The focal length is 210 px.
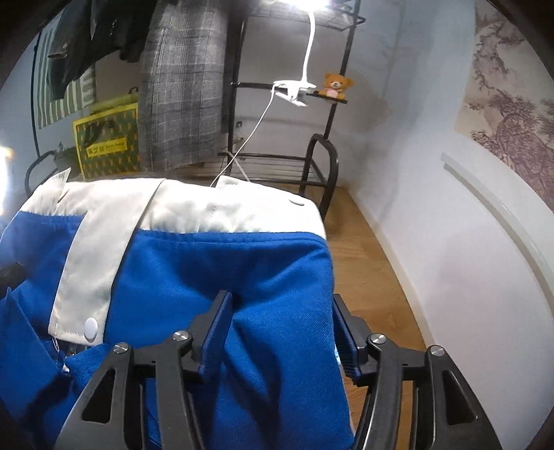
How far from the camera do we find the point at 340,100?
52.2cm

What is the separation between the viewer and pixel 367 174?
1.065 metres

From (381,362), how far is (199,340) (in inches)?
2.75

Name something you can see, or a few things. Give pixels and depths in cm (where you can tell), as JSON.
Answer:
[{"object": "black wire rack", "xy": [322, 152]}, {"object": "twill blue-and-white jacket", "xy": [215, 263], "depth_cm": 11.9}]

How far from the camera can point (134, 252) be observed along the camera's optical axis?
0.116 meters

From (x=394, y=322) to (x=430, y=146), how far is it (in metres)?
0.652

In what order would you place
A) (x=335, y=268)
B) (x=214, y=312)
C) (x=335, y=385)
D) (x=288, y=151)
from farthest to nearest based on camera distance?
1. (x=288, y=151)
2. (x=335, y=268)
3. (x=214, y=312)
4. (x=335, y=385)

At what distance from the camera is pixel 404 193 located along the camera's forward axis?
0.765m

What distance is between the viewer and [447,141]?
0.490 metres

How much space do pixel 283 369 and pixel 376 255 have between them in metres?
0.908

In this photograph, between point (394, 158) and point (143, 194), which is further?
point (394, 158)

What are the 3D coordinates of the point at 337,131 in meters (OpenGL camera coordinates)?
(0.316, 0.584, -1.014)

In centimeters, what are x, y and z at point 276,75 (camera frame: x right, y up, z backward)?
(-1.3, 74.9, -76.6)

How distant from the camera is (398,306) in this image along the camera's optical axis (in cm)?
68.5

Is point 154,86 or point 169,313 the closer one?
point 169,313

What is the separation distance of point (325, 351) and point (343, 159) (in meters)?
1.221

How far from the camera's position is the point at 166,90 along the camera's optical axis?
0.360 meters

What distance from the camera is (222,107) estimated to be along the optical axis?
53.4 centimetres
